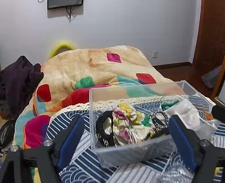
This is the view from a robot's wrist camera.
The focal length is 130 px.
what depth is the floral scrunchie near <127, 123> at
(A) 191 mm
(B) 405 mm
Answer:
A
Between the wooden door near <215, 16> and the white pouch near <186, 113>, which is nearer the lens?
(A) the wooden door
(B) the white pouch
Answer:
B
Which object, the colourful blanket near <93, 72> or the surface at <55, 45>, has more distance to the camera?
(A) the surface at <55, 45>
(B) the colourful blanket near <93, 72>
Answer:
A
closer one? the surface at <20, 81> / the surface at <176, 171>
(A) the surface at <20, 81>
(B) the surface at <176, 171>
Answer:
B
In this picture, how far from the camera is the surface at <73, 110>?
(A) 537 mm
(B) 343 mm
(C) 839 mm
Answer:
B
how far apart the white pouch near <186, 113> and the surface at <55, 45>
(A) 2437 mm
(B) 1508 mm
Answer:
B
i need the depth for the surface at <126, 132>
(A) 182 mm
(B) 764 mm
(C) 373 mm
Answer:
A
